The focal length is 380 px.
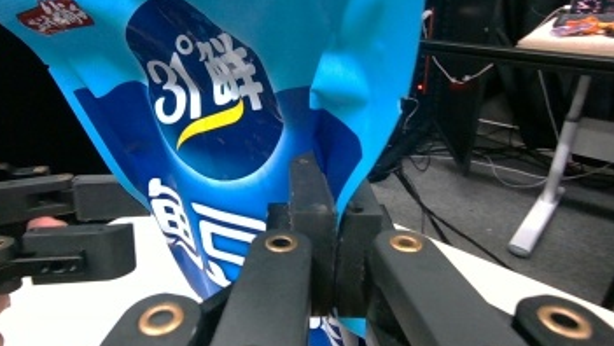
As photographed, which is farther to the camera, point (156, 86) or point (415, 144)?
point (415, 144)

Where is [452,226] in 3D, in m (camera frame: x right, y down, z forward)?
(0.567, 0.208, 1.528)

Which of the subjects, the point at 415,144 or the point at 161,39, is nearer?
the point at 161,39

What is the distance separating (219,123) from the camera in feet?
0.394

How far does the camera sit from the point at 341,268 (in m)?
0.083

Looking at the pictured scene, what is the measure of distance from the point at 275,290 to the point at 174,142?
0.091m

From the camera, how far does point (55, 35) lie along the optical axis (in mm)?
116

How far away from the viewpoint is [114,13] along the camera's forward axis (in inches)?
4.04

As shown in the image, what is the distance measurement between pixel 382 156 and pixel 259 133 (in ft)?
5.705

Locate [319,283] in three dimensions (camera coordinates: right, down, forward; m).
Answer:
(0.002, 0.023, 0.079)

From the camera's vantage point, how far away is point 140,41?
0.110 meters

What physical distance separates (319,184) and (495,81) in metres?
2.172

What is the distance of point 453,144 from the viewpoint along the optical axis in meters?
1.781

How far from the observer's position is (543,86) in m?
1.610

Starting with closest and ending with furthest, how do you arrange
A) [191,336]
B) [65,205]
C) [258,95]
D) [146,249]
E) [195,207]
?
[191,336], [258,95], [195,207], [65,205], [146,249]

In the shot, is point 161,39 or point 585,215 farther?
point 585,215

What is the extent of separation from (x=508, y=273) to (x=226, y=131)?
47.6 centimetres

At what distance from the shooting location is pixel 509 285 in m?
0.468

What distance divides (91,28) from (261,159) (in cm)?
6.5

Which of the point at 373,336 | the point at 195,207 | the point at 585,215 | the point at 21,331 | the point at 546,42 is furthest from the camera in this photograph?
the point at 585,215

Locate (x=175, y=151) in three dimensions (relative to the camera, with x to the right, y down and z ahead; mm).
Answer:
(-48, -8, 136)

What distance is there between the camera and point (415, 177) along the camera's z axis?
6.077ft

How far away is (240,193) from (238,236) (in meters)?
0.018
